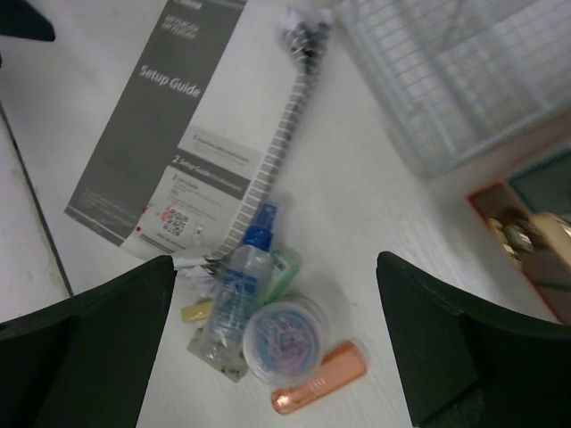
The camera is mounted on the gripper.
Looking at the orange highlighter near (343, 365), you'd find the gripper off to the left in this shot.
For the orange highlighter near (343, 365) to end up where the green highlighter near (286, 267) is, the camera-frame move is 45 mm left, 76 mm up and 13 mm forward.
